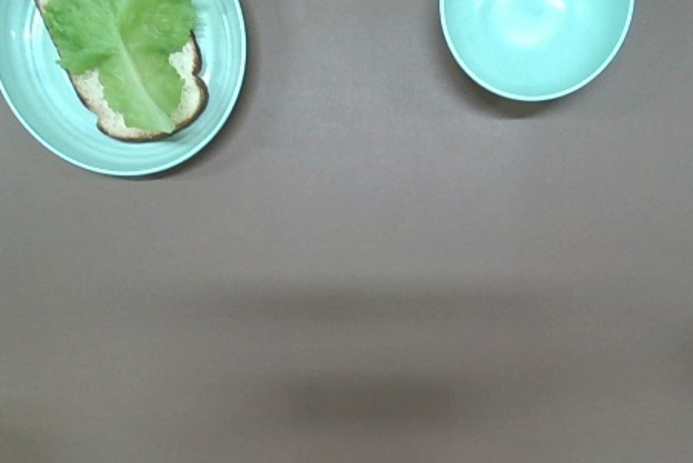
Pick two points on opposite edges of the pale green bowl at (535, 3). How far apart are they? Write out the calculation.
Physical size: about 13.2 cm
Edges: (441, 13), (632, 13)
Size in pixels = 632 - 441 = 191 px
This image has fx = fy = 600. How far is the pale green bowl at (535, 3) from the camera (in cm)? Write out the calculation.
Depth = focal length * physical size / size in pixels = 600 * 13.2 / 191 = 41.5 cm
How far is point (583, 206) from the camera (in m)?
0.49
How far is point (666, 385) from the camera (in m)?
0.52
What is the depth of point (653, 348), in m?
0.51
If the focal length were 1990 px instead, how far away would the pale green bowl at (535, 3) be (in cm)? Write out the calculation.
Depth = focal length * physical size / size in pixels = 1990 * 13.2 / 191 = 137.5 cm
